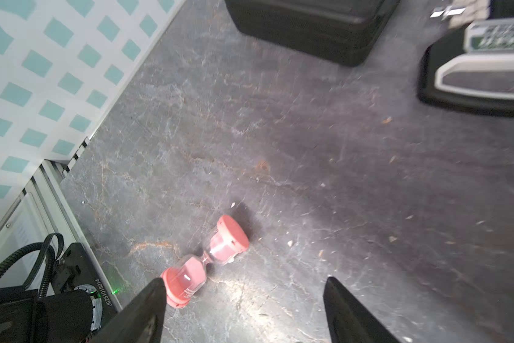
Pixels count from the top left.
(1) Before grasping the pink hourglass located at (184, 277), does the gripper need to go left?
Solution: Yep
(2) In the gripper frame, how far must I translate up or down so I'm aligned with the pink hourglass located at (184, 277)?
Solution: It's 4.3 inches down.
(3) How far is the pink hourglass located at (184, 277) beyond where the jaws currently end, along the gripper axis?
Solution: Close to 3.8 inches.
